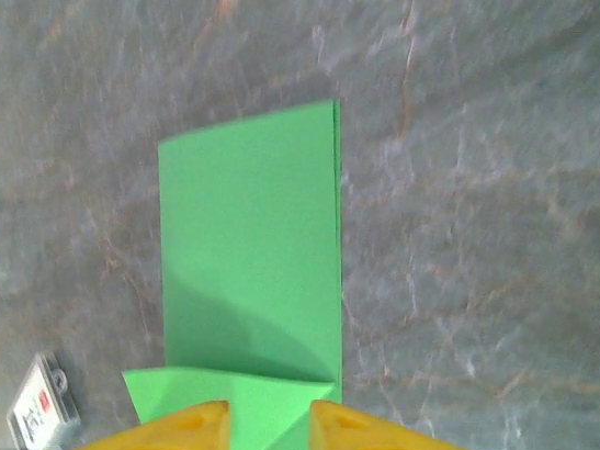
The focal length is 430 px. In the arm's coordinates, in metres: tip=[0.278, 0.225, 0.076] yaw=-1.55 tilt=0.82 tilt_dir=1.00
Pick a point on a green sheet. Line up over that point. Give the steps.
Green sheet: at (251, 194)
Going straight down, the gripper lands at: (394, 364)
Gap right in the picture ≈ -0.062 m
Gap up in the picture ≈ 0.059 m
Picture right, in the arm's axes = (cos(yaw), sin(yaw)) = (cos(-1.55), sin(-1.55)) = (0.021, -1.000)
Picture up, in the arm's axes = (-sin(yaw), cos(yaw)) = (1.000, 0.021)
Move = gap right × picture right + gap up × picture up = -0.062 × (0.021, -1.000) + 0.059 × (1.000, 0.021) = (0.058, 0.063) m
New position = tip + move = (0.278, 0.225) + (0.058, 0.063) = (0.336, 0.288) m
Length of the move = √(0.058² + 0.063²) = 0.086 m
Lined up before moving (within 0.02 m)? 0.086 ≥ 0.02, so no
